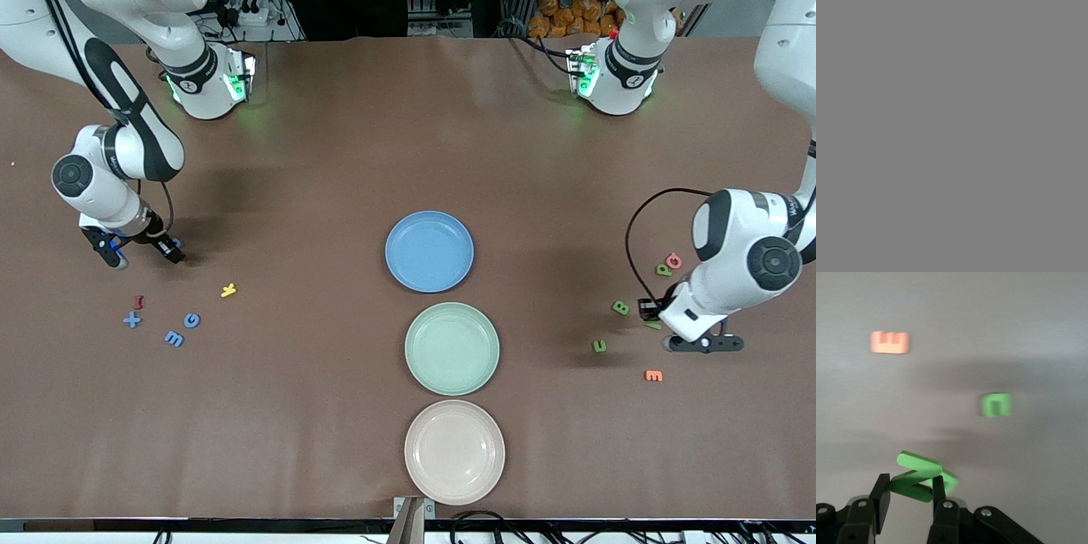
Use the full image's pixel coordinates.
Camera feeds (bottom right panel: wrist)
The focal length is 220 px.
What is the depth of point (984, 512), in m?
0.108
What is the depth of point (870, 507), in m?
0.114
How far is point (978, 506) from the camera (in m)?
0.248
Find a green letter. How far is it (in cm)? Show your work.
Location: (914, 477)
Opposite edges: (909, 496), (922, 456)
Size in the image = sqrt((922 - 909)^2 + (496 - 456)^2) = 42 px
Actual size ≈ 3.0 cm
Distance = focal length * actual size / size in the image = 220 * 3.0 / 42 = 15.7 cm
